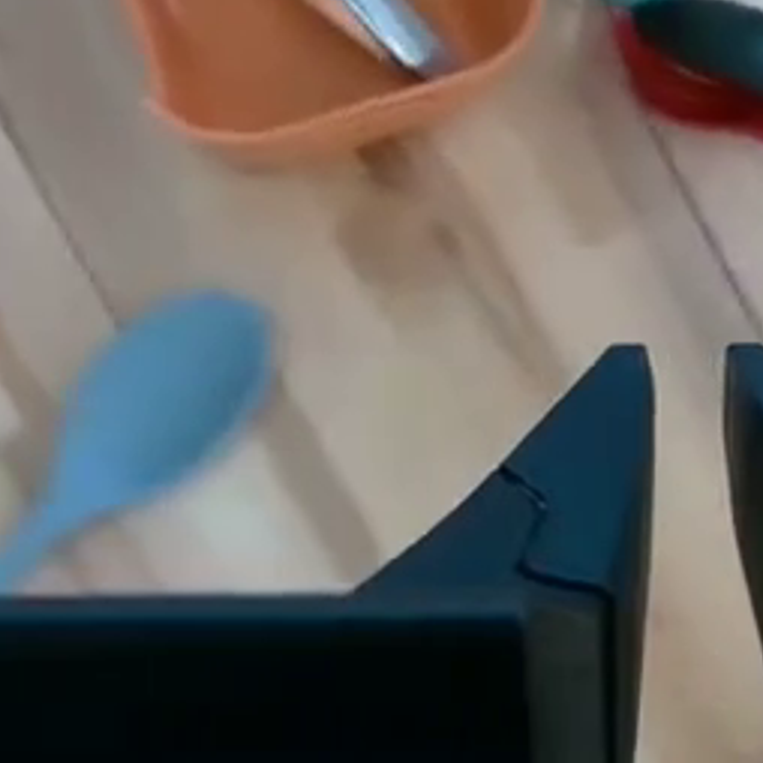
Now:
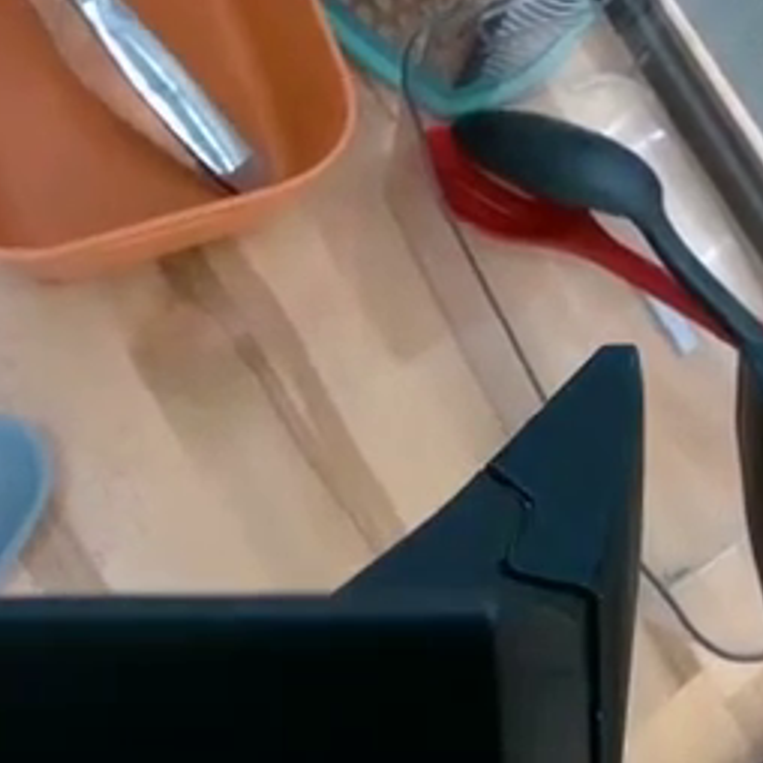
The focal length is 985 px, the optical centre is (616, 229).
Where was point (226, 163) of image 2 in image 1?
[415, 53]
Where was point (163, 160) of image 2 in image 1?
[356, 50]
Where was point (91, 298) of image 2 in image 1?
[299, 185]
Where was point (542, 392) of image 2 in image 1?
[724, 279]
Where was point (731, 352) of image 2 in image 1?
out of view
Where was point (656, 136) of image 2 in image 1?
out of view
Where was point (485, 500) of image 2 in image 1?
on the gripper
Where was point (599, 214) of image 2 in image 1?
out of view
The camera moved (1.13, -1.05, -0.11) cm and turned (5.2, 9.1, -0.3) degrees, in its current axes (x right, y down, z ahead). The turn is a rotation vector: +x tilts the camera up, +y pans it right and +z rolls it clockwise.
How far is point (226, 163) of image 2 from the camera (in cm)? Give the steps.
In image 1: (415, 53)
Lens distortion: small
Without the rotation = (415, 53) rotated by (-5.2, -9.1, 0.3) degrees = (249, 137)
Shift in y = 137 - 163 = -26 px
Pixels from centre = 137 - 229 = -92 px
Depth = (focal length × move down - pixels from centre × move ahead) / shift = (985 × (-1.05) - (-92) × (-0.11)) / (-26) = (-1034.25 - 10.12) / (-26) = -1044.37 / (-26) = 40.2 cm
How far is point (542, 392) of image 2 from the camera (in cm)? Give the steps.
In image 1: (724, 279)
Lens distortion: small
Without the rotation = (724, 279) rotated by (-5.2, -9.1, 0.3) degrees = (567, 369)
Shift in x = 567 - 542 = 25 px
Pixels from centre = 567 - 616 = -49 px
Depth = (focal length × move right - pixels from centre × move ahead) / shift = (985 × 1.13 - (-49) × (-0.11)) / 25 = (1113.05 - 5.39) / 25 = 1107.66 / 25 = 44.3 cm
